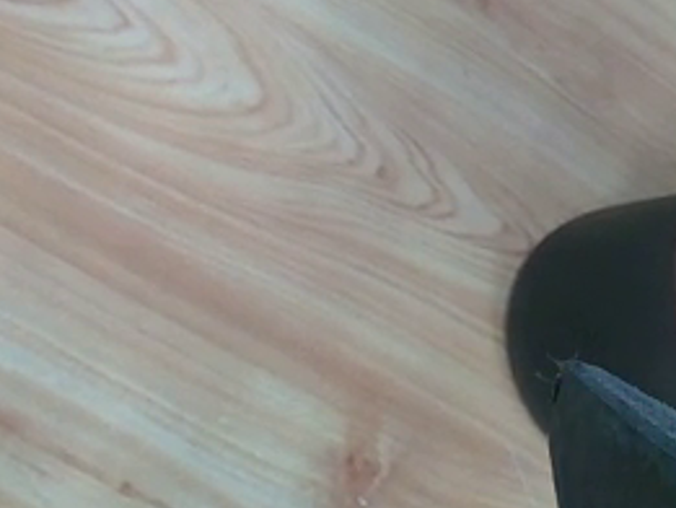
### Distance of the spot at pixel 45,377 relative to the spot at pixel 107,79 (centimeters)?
Just about 9.3 cm.

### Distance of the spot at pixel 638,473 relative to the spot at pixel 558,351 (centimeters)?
Just about 22.6 cm.

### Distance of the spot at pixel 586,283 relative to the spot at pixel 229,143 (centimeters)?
Just about 11.5 cm.

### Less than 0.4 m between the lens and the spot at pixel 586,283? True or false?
True

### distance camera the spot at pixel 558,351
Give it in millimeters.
I'd estimate 343 mm.

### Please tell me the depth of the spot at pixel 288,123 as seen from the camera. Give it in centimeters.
It's about 35.5 cm away.

